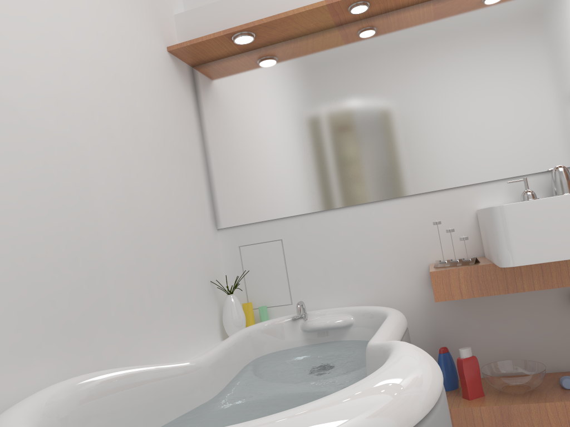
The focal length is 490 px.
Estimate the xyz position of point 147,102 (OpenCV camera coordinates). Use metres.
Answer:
(-0.59, -0.48, 2.14)

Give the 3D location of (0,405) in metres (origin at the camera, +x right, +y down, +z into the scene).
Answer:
(-0.69, 0.47, 1.21)

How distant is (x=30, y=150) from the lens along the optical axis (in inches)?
56.7

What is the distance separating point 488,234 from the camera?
1.93 metres

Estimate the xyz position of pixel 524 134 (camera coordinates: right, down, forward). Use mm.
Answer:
(1065, -353, 2195)

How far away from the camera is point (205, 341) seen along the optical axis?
226cm

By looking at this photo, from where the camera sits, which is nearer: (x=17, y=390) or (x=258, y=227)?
(x=17, y=390)

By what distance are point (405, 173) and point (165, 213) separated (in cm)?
112

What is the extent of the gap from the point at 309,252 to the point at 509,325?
97 centimetres

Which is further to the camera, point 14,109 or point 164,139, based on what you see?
point 164,139

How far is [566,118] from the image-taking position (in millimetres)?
2148

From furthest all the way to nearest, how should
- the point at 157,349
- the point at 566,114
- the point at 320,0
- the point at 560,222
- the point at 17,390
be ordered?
1. the point at 320,0
2. the point at 566,114
3. the point at 157,349
4. the point at 560,222
5. the point at 17,390

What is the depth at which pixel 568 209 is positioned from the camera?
1.66 meters

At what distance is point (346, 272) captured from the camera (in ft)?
7.93

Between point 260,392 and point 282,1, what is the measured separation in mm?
1781

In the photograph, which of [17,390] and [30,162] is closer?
[17,390]

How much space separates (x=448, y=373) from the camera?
214 cm

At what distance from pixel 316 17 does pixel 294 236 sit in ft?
3.45

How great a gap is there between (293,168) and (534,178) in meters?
1.11

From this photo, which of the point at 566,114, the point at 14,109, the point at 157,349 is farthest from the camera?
the point at 566,114

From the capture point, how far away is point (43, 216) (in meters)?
1.44

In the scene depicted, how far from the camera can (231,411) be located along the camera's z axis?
1500 mm

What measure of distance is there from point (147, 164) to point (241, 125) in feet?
2.23
